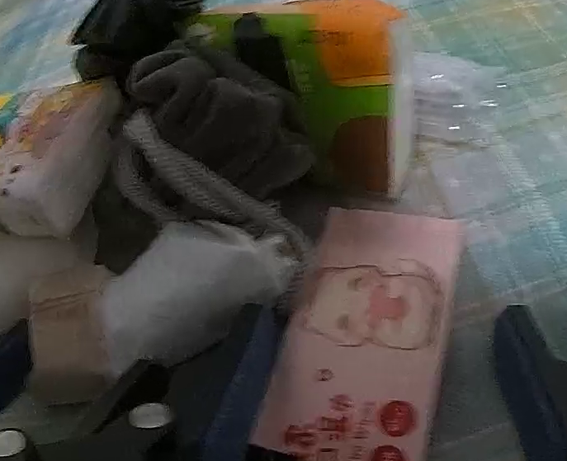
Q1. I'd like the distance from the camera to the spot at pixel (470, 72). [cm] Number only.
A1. 18.3

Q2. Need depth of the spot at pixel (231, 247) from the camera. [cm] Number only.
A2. 12.3

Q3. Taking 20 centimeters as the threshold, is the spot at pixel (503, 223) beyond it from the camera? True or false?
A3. False.

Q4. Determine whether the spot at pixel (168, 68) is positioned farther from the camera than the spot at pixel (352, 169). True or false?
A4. False.

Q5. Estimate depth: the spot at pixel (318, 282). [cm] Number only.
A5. 13.9

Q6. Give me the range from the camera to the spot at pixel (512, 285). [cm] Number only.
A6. 12.6

